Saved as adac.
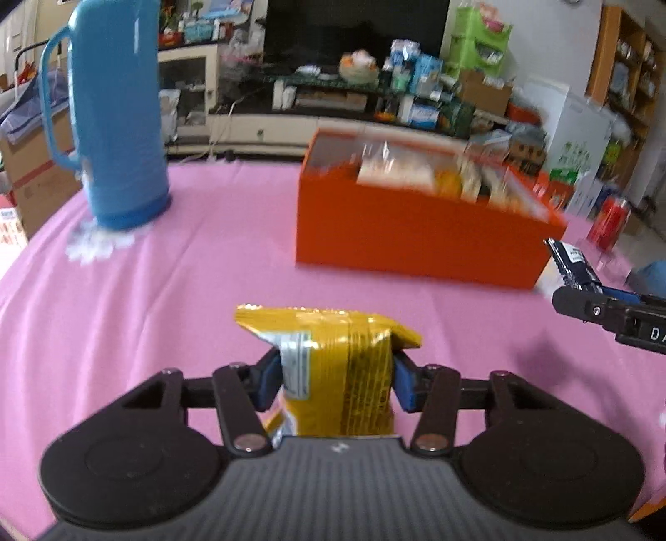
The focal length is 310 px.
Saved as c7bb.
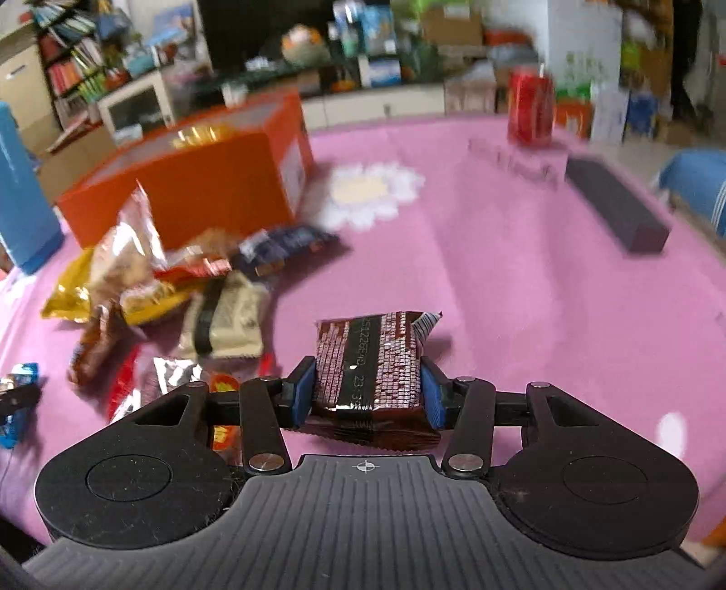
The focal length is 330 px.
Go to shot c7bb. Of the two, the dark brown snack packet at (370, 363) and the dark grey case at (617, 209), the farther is the dark grey case.
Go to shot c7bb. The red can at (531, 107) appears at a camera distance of 357 mm.
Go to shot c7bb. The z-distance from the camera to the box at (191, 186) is 264 mm.
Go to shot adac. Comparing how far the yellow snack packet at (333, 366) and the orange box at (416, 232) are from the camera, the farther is the orange box.
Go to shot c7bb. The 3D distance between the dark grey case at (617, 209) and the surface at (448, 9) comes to 1582 mm.
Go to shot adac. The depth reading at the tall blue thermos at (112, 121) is 247 mm.
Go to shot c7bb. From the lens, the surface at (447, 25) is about 1248 mm away.
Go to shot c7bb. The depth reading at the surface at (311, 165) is 407 mm.
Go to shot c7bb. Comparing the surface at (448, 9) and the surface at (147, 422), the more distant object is the surface at (448, 9).
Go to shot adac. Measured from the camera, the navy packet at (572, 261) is 193 mm away.
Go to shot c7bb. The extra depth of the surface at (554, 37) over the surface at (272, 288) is 918 mm.
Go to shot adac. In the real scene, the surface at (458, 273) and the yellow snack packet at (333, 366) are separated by 233 mm, point to point.
